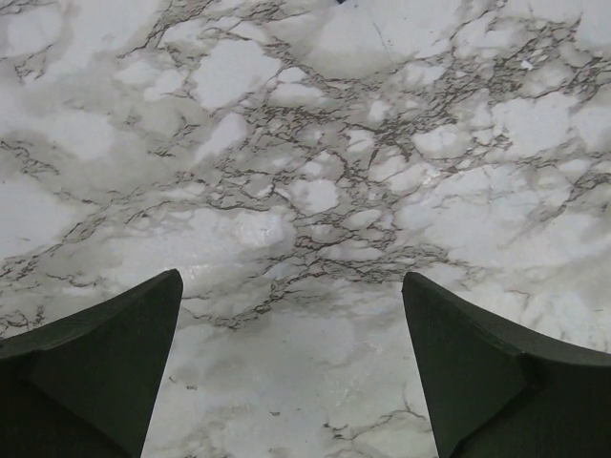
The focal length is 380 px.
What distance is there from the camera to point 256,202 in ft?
0.784

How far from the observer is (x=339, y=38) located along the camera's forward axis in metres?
0.249

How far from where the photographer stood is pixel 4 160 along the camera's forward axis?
0.228 metres

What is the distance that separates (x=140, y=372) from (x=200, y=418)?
13.7cm

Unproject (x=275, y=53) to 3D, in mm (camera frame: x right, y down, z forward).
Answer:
(-22, -118, 245)

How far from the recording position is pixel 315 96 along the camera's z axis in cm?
24.6

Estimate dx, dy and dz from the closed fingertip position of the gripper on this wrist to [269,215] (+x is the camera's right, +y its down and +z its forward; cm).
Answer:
(-1.8, -3.1, 9.0)

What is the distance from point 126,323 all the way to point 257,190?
0.146 metres

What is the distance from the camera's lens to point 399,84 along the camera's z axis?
0.823ft

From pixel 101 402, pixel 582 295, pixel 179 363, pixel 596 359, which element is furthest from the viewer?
pixel 582 295

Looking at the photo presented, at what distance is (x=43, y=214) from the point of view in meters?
0.228

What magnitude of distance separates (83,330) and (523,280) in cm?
25.6

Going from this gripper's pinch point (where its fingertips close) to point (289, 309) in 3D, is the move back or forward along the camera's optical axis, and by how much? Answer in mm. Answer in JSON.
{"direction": "forward", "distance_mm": 88}

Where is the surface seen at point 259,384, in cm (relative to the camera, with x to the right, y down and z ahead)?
(-3.1, 9.4, 23.3)

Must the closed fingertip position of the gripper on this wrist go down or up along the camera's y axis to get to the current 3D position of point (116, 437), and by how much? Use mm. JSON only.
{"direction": "down", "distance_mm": 36}

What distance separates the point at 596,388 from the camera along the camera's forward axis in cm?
5.1

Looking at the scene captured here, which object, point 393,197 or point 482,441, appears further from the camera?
point 393,197

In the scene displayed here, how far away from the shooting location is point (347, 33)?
0.250 metres

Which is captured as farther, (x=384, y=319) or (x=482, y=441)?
(x=384, y=319)

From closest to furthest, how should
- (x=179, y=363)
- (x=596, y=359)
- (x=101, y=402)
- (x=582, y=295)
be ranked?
(x=596, y=359) < (x=101, y=402) < (x=179, y=363) < (x=582, y=295)

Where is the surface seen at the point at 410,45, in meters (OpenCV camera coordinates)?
(0.070, -0.128, 0.253)

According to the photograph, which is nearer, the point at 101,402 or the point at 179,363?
the point at 101,402

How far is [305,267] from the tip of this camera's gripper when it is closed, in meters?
0.090

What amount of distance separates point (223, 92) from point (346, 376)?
199 millimetres

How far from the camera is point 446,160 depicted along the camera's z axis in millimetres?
250

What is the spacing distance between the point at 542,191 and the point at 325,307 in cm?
16.9

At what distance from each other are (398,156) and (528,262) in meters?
0.114
